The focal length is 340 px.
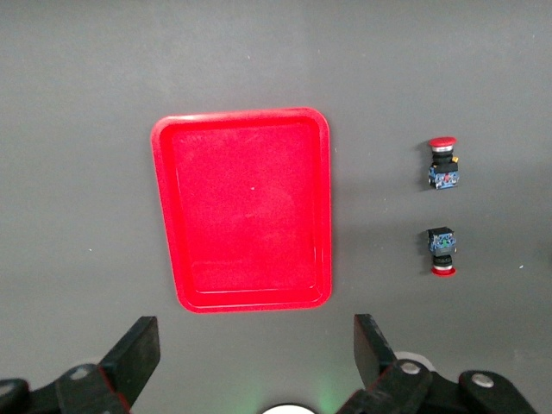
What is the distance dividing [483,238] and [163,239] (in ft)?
1.788

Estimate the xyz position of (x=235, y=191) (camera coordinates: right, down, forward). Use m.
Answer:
(-0.071, -0.030, 0.543)

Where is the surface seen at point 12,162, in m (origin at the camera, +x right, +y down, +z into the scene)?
(-0.428, -0.077, 0.533)

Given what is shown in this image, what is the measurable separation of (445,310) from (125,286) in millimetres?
582

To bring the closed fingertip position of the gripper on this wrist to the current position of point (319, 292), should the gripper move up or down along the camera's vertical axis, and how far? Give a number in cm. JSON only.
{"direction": "down", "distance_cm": 8.1}

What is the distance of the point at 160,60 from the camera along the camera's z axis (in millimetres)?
488

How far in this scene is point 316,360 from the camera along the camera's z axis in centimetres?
64.1

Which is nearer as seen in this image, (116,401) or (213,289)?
(116,401)

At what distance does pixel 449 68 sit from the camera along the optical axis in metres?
0.487

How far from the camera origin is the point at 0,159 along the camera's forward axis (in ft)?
1.744

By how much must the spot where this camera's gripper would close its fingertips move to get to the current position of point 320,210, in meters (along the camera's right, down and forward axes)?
(0.078, -0.063, 0.376)

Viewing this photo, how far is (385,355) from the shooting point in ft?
0.378

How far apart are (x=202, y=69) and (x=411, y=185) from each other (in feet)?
1.220

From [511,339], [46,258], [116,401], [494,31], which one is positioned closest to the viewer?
[116,401]

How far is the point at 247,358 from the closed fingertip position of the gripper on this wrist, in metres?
0.528

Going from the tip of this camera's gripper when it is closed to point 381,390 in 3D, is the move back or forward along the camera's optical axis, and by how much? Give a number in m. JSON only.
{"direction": "back", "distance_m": 0.073}

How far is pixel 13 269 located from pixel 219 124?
45.6cm

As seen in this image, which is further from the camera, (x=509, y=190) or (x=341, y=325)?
(x=341, y=325)

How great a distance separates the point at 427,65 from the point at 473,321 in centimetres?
45.8

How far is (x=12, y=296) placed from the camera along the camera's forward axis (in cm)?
60.4

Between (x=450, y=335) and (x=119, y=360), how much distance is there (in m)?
0.658

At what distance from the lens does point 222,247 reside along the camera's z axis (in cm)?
57.2

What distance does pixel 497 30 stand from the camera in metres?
0.473

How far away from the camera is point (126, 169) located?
535 millimetres

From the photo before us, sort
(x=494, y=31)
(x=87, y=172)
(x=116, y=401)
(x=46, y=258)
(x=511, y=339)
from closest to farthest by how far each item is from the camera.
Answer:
(x=116, y=401)
(x=494, y=31)
(x=87, y=172)
(x=46, y=258)
(x=511, y=339)

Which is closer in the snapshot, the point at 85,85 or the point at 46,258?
the point at 85,85

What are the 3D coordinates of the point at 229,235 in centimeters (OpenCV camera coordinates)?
(-8.2, 4.2, 56.5)
